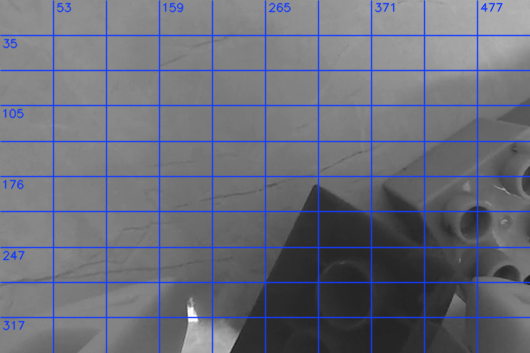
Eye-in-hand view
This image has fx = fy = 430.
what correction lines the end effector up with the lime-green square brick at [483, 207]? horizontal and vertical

3.2 centimetres to the right / 2.0 centimetres up

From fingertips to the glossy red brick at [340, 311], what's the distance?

~1.3 centimetres

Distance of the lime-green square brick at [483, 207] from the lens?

~8.9 centimetres

